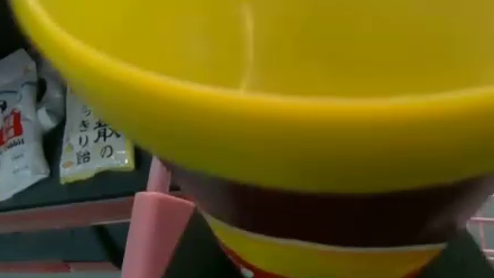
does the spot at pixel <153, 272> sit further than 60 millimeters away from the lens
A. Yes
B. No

A

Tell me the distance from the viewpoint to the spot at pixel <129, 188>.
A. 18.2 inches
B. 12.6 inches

A

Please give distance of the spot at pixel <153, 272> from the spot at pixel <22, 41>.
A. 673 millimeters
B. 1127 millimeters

A

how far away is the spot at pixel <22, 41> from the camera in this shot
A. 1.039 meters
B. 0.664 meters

B

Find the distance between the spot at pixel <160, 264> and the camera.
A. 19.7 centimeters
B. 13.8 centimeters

B

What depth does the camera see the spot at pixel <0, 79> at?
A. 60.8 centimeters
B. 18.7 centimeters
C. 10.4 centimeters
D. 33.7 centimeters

A

